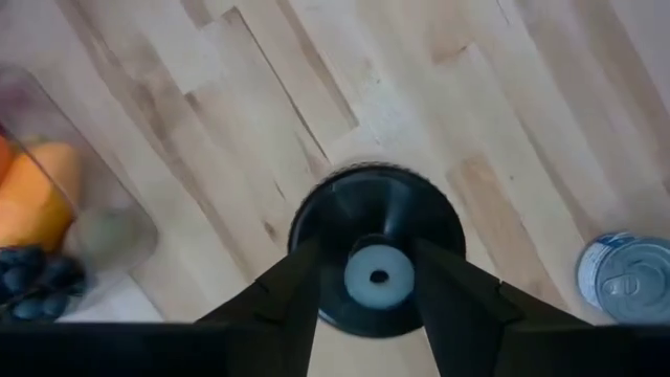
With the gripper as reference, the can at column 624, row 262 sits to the right.
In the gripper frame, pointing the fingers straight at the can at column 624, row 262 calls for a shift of 24.5cm right and 10.6cm down.
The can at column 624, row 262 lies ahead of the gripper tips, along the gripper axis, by 16.4cm.
